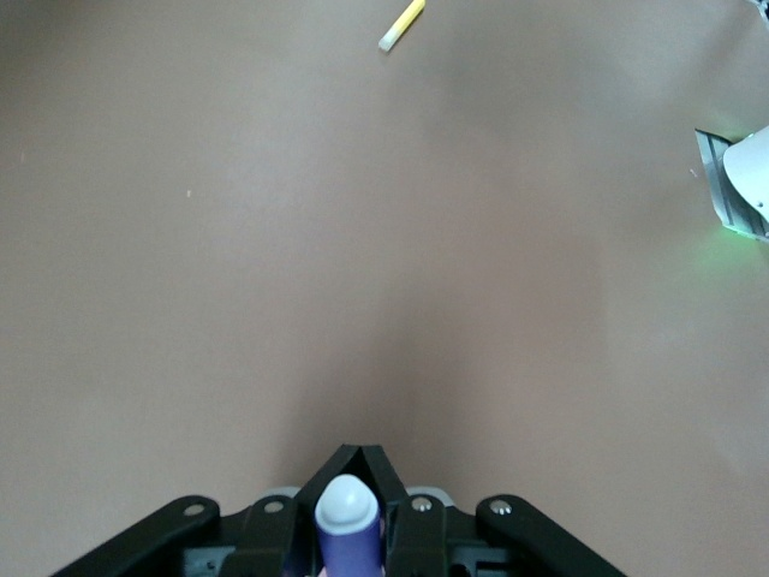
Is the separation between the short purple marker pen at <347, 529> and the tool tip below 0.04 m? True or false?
False.

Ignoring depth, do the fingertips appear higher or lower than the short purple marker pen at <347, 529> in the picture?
Higher.

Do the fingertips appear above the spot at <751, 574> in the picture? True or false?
True.

